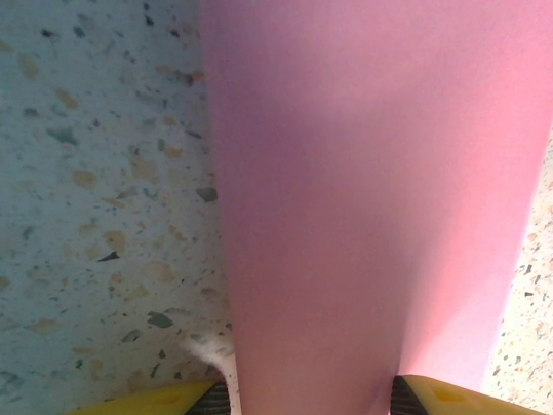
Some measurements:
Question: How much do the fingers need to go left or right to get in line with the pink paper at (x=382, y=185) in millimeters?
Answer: It comes to 15 millimetres to the right.

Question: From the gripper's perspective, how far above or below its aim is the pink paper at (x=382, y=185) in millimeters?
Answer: It's 47 millimetres up.

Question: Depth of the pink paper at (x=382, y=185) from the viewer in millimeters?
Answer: Roughly 80 millimetres from the viewpoint.

